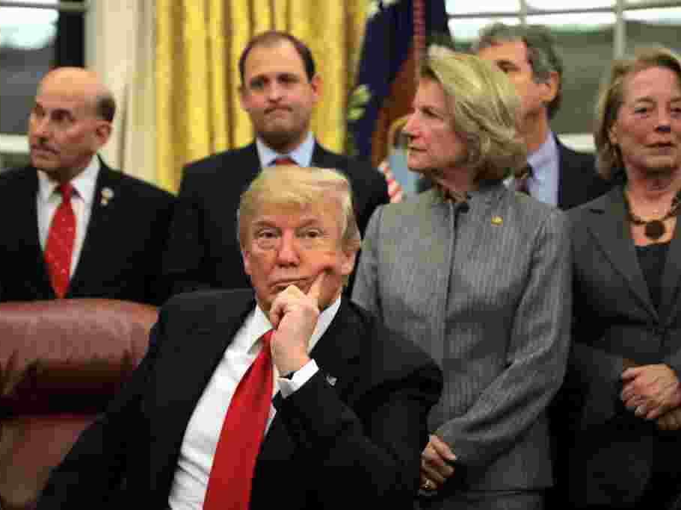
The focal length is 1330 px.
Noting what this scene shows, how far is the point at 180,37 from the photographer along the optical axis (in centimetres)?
551

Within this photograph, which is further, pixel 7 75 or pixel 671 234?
pixel 7 75

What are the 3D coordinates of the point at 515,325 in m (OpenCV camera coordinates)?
(0.43, 0.17, 3.29)

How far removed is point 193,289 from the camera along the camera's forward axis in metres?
4.02

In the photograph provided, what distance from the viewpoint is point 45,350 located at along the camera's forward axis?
3.13 meters

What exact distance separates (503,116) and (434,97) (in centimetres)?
19

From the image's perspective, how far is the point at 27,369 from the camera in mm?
3107

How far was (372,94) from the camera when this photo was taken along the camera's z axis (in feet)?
17.5

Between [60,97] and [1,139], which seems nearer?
[60,97]

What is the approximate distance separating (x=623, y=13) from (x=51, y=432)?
11.7ft

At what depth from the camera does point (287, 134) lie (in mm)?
4281

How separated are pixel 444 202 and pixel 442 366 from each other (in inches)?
18.1

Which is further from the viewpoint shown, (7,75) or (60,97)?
(7,75)

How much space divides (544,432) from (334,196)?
1.01m

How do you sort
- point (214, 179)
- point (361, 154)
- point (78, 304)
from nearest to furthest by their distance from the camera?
1. point (78, 304)
2. point (214, 179)
3. point (361, 154)

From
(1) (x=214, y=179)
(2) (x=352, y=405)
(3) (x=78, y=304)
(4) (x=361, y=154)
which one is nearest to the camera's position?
(2) (x=352, y=405)

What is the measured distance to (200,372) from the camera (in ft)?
9.03

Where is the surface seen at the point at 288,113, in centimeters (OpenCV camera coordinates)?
(-17, -45, 427)

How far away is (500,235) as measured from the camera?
336 cm

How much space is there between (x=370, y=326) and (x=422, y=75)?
3.27 ft

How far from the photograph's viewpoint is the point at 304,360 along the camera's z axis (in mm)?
2523

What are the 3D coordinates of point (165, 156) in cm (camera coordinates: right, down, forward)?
(-72, -40, 543)

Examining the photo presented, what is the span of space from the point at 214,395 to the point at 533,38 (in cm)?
237
